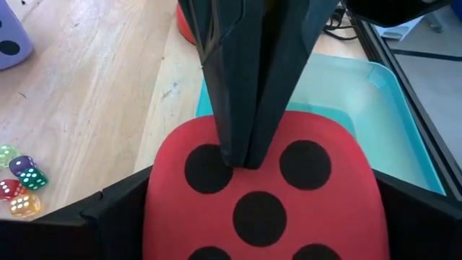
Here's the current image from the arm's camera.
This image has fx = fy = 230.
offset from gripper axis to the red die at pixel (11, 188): left 21.1 cm; down 6.7 cm
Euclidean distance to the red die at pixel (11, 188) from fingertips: 23.6 cm
